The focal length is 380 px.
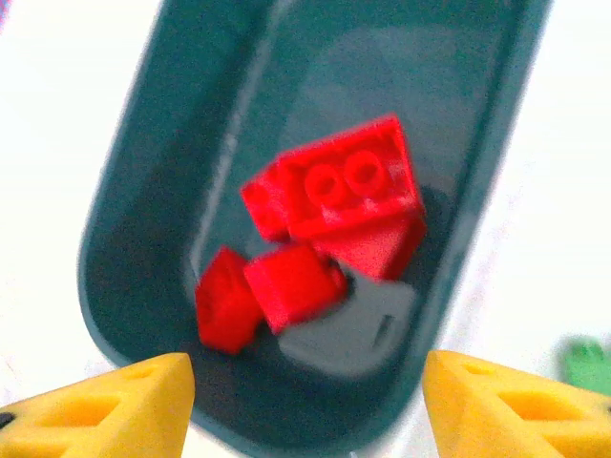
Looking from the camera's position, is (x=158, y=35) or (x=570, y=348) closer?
(x=570, y=348)

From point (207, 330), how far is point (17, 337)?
217 millimetres

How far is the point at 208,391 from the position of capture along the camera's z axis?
0.15 meters

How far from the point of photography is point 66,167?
0.982ft

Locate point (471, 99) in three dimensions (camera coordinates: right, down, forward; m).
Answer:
(0.079, -0.061, 0.174)

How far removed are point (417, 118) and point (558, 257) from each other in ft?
0.29

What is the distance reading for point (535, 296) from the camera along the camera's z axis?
15.1 cm

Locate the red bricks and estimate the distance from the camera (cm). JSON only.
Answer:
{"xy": [325, 230], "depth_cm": 13.8}

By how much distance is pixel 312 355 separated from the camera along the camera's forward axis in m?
0.19

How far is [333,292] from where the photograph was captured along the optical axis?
0.552 ft

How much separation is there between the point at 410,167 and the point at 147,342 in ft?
0.46

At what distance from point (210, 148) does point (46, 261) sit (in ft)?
0.59

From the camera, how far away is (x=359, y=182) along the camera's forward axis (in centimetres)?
13.1

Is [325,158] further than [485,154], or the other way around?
[325,158]

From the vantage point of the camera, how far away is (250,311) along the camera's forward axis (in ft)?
0.58

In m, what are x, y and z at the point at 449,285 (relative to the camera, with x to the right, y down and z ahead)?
(0.041, 0.016, 0.104)

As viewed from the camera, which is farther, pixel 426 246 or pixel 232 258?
pixel 232 258

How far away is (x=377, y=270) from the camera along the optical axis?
0.14m
